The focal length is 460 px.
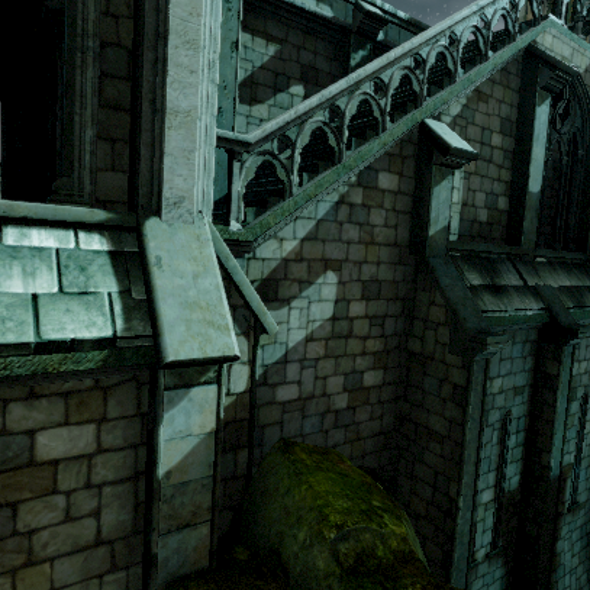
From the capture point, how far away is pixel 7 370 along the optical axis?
4.18m

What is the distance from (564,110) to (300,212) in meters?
9.49

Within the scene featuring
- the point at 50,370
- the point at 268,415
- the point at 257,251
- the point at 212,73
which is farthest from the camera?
the point at 268,415

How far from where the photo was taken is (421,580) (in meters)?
4.56

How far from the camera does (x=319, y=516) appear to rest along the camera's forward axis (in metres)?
4.90

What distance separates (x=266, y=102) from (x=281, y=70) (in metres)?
0.80

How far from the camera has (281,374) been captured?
24.8 ft

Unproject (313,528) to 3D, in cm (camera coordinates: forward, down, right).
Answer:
(484, 240, 21)

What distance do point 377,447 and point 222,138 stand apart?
6.26 m

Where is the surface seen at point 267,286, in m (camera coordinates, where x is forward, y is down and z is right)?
(7.23, -0.14, -0.40)

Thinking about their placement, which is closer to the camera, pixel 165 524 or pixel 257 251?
pixel 165 524

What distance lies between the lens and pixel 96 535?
195 inches

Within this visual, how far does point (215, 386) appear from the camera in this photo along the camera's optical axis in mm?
5069

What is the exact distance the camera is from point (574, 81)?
36.3 ft

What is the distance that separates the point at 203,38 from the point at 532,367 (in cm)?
894

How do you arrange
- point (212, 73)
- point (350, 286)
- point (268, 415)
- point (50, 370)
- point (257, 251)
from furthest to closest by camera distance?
1. point (350, 286)
2. point (268, 415)
3. point (257, 251)
4. point (212, 73)
5. point (50, 370)

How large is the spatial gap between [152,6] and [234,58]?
401 centimetres

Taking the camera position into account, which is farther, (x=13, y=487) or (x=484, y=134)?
(x=484, y=134)

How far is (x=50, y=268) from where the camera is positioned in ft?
15.2

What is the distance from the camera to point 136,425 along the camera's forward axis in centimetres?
502

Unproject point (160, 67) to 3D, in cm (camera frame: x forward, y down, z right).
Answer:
(511, -248, -144)

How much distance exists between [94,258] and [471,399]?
6.26 meters

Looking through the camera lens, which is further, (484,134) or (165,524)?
(484,134)
